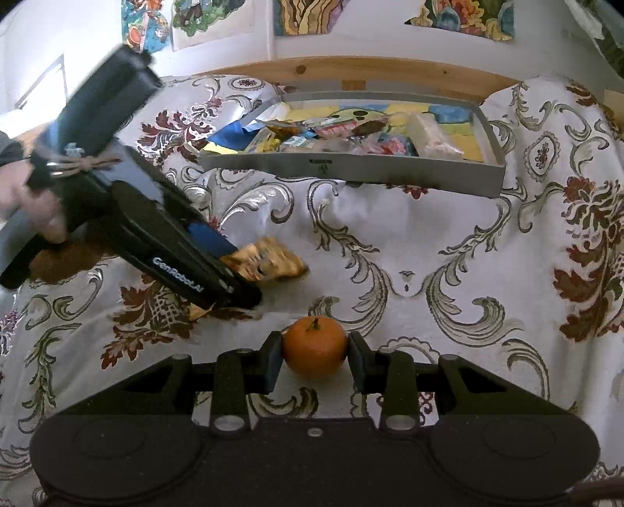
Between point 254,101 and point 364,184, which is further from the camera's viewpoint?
point 254,101

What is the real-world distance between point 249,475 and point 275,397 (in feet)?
0.409

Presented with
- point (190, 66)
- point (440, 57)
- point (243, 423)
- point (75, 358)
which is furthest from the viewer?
point (190, 66)

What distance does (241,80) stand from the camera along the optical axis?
17.94 inches

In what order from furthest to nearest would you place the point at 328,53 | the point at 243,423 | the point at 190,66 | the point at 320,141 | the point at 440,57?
the point at 190,66 > the point at 328,53 > the point at 440,57 > the point at 320,141 > the point at 243,423

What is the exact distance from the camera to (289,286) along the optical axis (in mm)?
236

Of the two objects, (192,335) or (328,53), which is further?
(328,53)

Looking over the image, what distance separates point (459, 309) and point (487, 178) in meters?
0.130

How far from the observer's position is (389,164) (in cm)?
25.4

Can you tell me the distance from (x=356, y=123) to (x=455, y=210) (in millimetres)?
209

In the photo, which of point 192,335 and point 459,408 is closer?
point 459,408

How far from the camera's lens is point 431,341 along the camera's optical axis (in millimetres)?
179

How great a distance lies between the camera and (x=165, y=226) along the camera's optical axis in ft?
0.443

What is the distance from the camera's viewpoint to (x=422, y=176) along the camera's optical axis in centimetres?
25.0

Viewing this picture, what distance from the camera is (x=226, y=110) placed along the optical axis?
1.336 feet

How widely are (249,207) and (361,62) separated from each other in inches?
16.16

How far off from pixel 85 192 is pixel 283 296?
0.163 m

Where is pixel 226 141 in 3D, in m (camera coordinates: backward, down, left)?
(-0.365, -0.177, 0.124)

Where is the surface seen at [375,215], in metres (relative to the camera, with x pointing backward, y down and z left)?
(-0.258, -0.048, -0.054)

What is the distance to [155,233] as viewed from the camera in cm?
12.3

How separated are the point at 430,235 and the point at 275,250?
0.136 metres

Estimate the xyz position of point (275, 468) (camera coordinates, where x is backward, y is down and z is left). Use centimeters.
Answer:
(-4.3, 3.6, 0.7)

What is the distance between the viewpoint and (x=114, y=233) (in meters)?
0.111
